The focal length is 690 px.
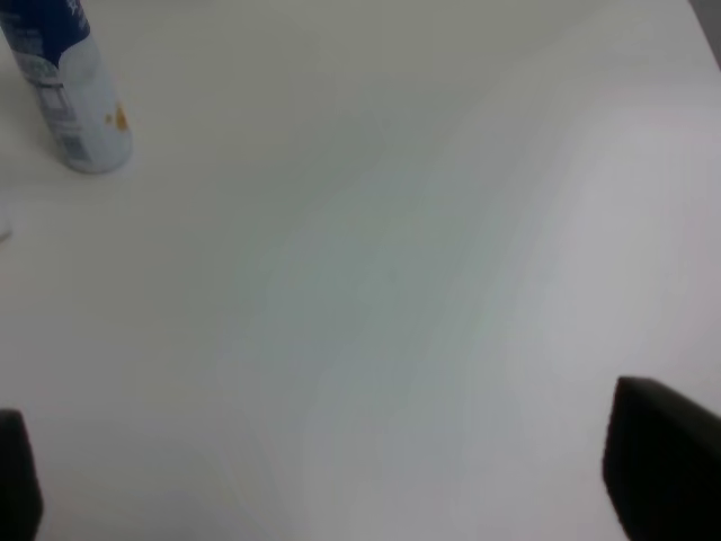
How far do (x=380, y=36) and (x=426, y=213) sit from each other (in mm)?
202

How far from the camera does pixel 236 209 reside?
492 mm

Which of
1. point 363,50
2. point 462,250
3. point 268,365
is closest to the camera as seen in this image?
point 268,365

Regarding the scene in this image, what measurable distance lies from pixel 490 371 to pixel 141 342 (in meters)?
0.216

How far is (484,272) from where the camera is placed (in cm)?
46.7

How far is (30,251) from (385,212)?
0.241 meters

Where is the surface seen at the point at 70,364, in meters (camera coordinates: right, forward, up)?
(-0.179, 0.419, -0.048)

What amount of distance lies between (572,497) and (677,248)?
20.2 centimetres

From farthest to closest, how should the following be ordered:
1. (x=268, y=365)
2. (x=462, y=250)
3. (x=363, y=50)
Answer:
(x=363, y=50), (x=462, y=250), (x=268, y=365)

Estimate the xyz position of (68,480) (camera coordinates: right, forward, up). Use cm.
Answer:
(-16.3, 38.0, -10.6)

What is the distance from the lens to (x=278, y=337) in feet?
1.423

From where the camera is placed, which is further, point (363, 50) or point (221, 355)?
point (363, 50)

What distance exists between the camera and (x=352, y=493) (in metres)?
0.380

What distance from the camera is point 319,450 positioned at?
39.4 cm

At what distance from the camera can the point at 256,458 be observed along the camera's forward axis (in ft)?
1.279

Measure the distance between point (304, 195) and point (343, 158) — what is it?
1.83 inches

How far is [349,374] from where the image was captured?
1.379 feet

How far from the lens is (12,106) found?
1.780 ft

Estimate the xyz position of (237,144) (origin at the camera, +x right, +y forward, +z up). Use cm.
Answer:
(-9.9, 52.8, 10.7)

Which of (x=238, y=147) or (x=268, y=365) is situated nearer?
(x=268, y=365)

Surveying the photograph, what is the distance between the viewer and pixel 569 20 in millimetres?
628

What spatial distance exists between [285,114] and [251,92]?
37mm
